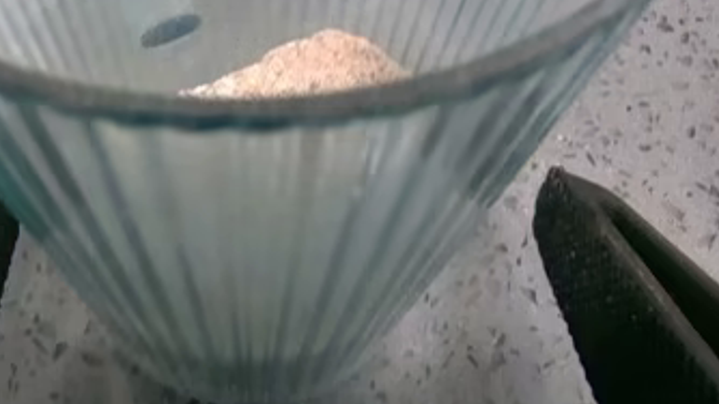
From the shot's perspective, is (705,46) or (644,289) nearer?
(644,289)

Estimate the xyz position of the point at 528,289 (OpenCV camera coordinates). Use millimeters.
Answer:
(36, 19, 162)

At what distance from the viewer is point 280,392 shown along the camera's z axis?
0.127m

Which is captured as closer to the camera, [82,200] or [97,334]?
[82,200]

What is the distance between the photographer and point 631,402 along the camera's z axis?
103 millimetres

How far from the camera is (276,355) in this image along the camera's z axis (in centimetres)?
9.9

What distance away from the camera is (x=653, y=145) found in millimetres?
185

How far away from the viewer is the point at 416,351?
151mm

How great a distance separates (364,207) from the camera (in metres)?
0.059

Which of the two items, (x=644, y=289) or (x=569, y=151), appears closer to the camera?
(x=644, y=289)

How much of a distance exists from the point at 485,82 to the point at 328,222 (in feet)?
0.063

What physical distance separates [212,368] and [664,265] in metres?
0.066

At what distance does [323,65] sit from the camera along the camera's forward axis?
0.162 meters

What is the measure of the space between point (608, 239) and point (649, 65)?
0.343ft

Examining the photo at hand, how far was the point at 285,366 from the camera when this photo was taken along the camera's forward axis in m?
0.107

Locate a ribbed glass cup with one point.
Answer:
(261,110)

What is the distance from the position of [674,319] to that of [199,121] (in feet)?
0.241

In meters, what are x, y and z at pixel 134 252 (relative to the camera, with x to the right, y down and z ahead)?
(-0.022, 0.005, 0.065)
